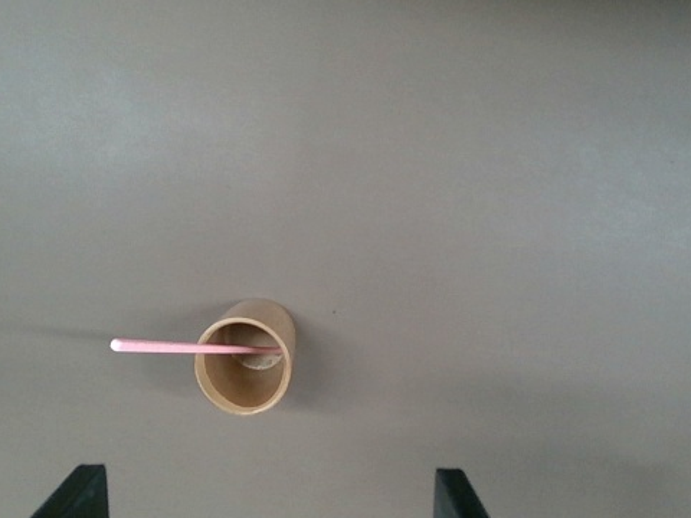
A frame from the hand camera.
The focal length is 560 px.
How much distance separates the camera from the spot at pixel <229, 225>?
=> Roughly 564 mm from the viewpoint.
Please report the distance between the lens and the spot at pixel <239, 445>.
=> About 582 mm.
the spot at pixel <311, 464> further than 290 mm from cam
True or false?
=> true
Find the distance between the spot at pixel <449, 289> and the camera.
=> Somewhere near 578 mm.
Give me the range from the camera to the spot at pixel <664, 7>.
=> It's roughly 566 mm from the lens.
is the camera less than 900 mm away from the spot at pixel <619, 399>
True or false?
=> true
